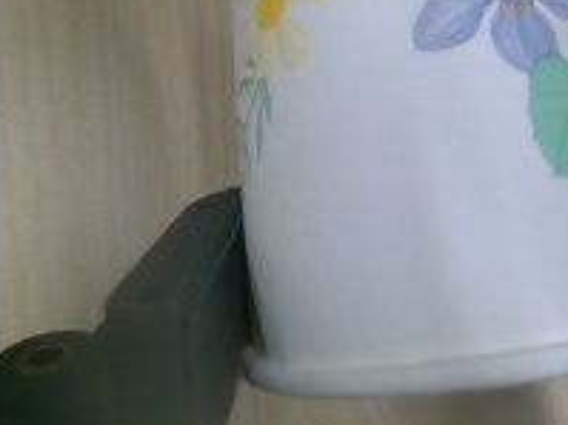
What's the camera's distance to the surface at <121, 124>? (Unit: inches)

From the lens, the surface at <121, 124> is about 6.6 in away.

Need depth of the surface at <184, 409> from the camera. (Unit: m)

The distance from the camera to the surface at <184, 409> is 0.063 m.

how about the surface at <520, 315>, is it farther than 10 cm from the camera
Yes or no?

no

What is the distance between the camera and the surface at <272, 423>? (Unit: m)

The depth of the surface at <272, 423> is 0.143 m.

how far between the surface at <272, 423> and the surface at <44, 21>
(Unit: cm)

The surface at <272, 423> and the surface at <44, 21> are 12.3 cm apart.

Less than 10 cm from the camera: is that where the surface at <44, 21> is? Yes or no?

no

